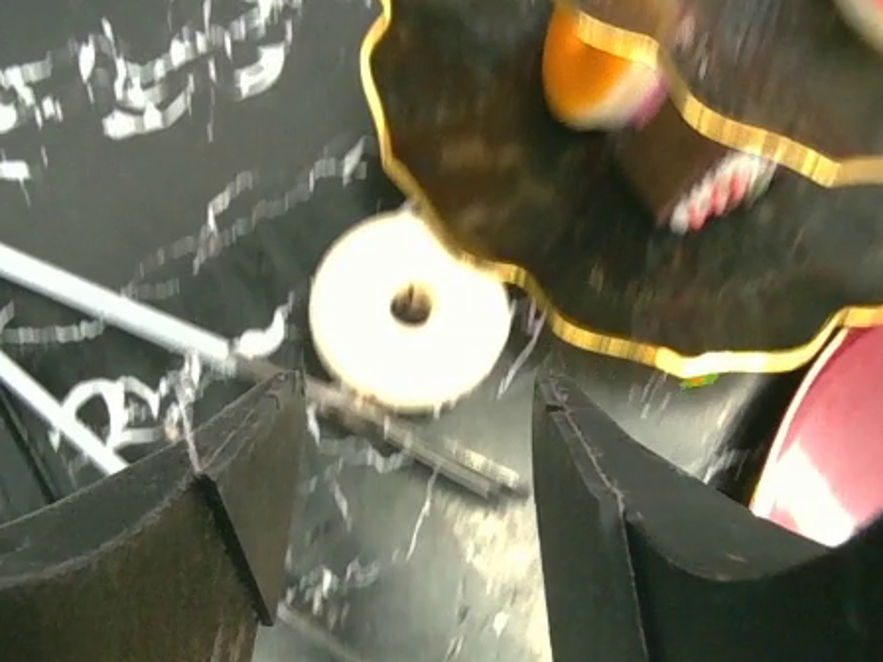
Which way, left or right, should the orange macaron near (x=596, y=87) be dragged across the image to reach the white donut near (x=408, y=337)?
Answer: Left
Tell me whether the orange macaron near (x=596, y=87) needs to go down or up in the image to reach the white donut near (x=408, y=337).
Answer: Down
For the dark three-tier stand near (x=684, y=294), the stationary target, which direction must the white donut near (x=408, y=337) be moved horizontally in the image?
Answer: Right
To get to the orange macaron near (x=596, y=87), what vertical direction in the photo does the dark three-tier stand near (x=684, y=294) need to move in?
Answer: Up
